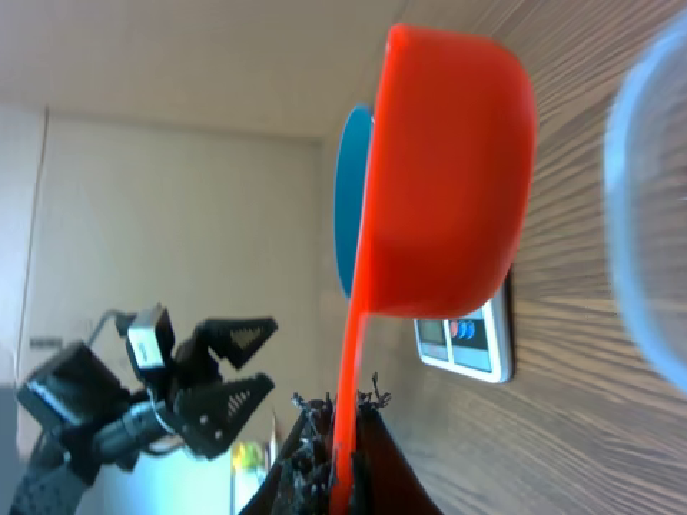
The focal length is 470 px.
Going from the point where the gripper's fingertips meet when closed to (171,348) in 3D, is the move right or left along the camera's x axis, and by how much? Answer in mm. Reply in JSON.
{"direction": "left", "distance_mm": 166}

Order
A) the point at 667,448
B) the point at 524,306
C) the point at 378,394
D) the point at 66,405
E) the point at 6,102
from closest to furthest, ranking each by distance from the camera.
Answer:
the point at 667,448 < the point at 524,306 < the point at 66,405 < the point at 378,394 < the point at 6,102

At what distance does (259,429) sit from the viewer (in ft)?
3.768

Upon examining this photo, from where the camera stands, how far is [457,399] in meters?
0.426

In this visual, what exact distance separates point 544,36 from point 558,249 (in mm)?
147

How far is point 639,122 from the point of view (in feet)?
0.488

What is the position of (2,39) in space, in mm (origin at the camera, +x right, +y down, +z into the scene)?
(-538, -344, 736)

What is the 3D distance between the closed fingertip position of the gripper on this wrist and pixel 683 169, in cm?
13.9

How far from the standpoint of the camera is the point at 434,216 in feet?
0.291

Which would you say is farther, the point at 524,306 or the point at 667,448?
the point at 524,306

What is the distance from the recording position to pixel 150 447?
0.493 m

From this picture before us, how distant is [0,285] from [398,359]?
0.927m

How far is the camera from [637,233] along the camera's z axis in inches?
5.88

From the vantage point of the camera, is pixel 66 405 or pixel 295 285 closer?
pixel 66 405

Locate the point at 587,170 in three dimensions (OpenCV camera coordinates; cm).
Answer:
(14.3, -5.1, 26.8)

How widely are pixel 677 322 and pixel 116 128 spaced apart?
3.760ft

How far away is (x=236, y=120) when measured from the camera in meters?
1.034

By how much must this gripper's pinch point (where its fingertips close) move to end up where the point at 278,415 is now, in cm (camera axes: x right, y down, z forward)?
(-16.2, 35.8, 106.2)

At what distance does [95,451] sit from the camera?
0.450 metres

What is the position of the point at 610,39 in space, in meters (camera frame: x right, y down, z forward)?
(0.149, -0.122, 0.253)

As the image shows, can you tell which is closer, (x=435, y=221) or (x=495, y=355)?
(x=435, y=221)

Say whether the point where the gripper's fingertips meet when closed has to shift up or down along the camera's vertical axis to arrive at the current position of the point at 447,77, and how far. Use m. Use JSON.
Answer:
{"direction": "up", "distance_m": 0.069}

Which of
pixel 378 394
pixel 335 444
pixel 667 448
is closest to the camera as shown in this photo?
pixel 335 444

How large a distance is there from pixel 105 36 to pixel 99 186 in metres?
0.423

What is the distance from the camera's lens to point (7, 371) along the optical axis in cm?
103.1

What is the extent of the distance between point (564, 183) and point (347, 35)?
0.494 meters

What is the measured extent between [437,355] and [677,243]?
0.305 metres
